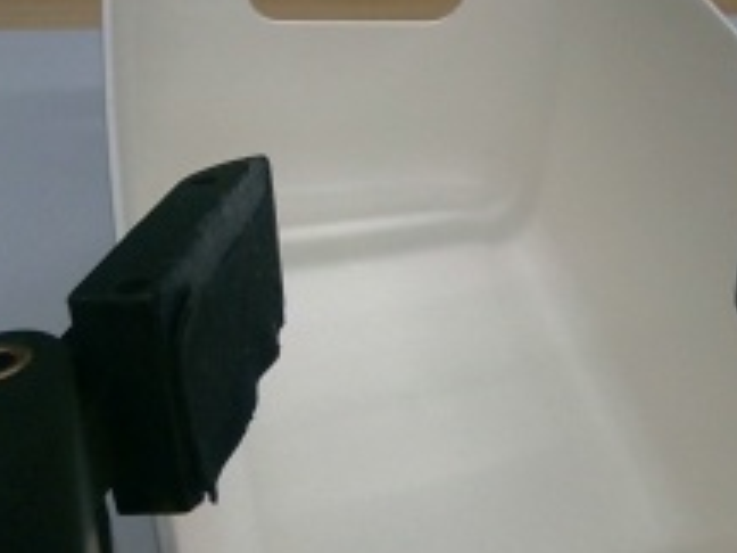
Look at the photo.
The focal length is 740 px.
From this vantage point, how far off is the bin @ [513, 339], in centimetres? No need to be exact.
The camera is 31 centimetres from the bin @ [513, 339].
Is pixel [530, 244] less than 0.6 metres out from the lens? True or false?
true
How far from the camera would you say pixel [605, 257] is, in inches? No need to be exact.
It's roughly 12 inches from the lens.
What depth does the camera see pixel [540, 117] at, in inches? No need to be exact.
Maybe 13 inches.
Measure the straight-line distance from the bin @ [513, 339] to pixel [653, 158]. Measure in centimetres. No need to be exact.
I'd say 10 centimetres.
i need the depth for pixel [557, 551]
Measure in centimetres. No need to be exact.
26 centimetres or so.
